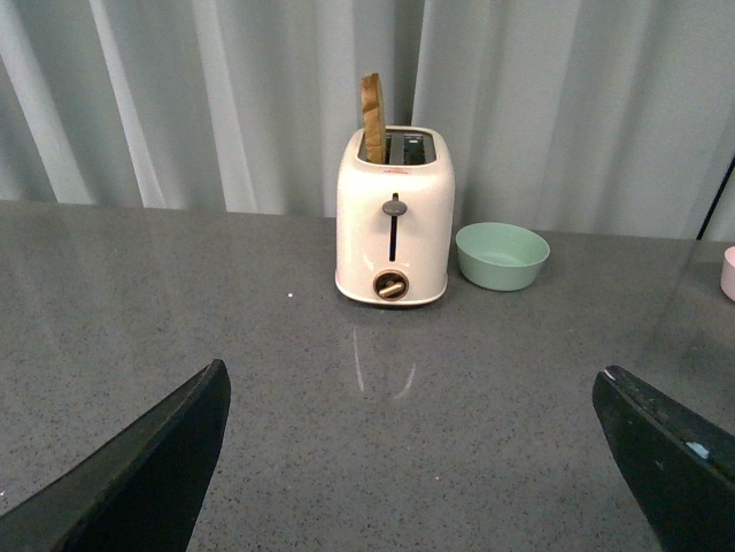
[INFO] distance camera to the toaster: 44.9 cm
